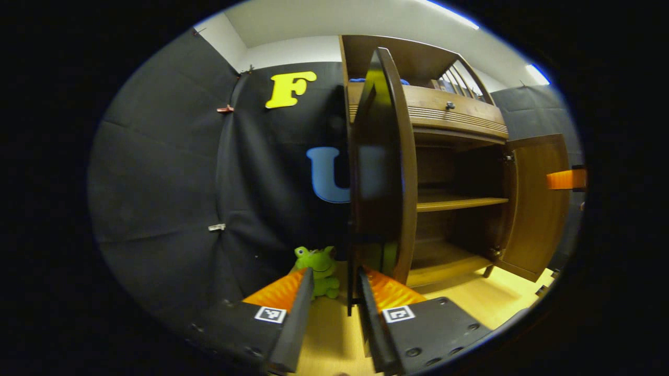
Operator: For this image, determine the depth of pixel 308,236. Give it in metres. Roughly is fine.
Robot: 0.86
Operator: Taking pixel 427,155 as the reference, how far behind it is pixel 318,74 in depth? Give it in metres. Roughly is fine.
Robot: 0.11
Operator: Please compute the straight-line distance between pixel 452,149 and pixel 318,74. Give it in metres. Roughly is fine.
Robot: 0.91
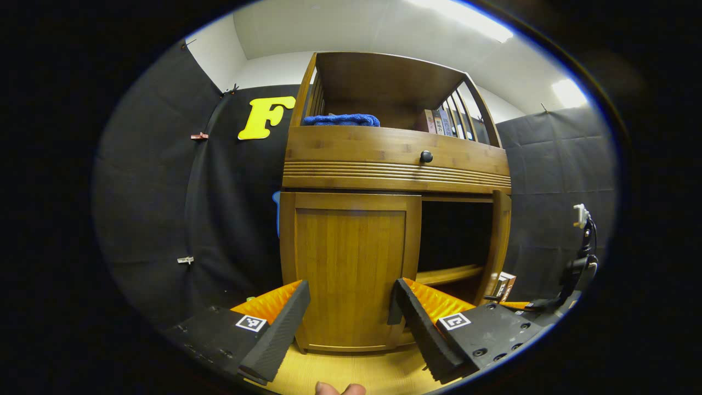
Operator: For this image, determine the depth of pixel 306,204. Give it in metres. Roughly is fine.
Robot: 0.33
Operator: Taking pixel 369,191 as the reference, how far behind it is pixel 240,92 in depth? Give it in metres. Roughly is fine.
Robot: 0.41
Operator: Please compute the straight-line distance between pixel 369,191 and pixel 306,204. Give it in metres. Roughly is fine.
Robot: 0.13
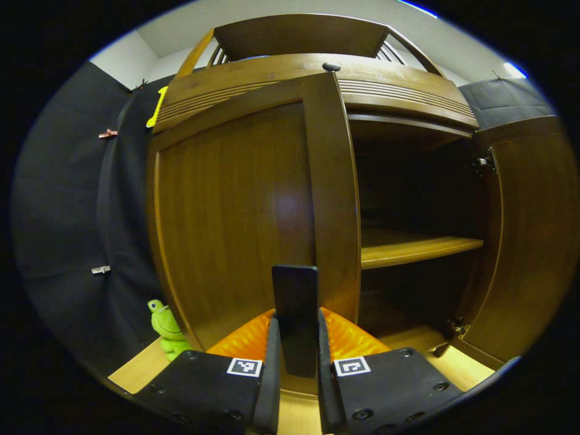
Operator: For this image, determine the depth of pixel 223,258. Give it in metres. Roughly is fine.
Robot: 0.19
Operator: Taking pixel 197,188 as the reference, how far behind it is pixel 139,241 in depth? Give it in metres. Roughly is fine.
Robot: 0.46
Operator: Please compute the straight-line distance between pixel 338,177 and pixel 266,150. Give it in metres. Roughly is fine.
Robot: 0.07
